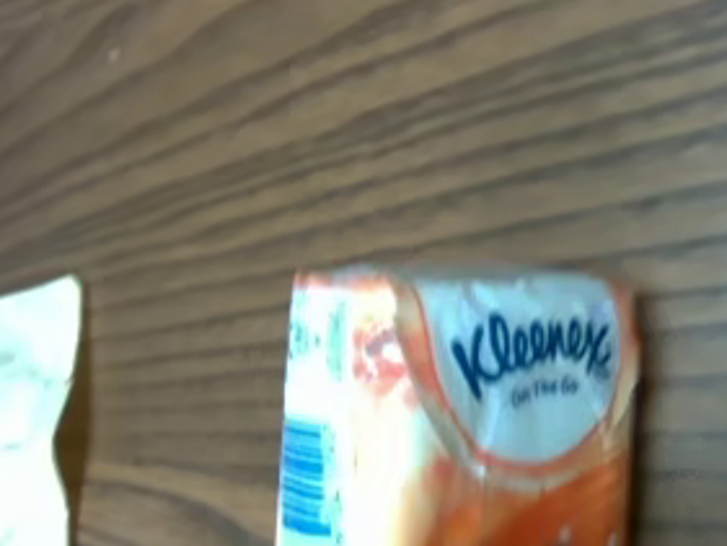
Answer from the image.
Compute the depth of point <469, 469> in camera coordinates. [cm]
10.7 cm.
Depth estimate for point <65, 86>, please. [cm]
24.3 cm.
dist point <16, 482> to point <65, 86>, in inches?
4.2 in.
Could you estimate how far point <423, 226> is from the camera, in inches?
6.4 in.
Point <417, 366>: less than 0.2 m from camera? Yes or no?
Yes.
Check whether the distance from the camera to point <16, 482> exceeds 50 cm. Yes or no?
No.
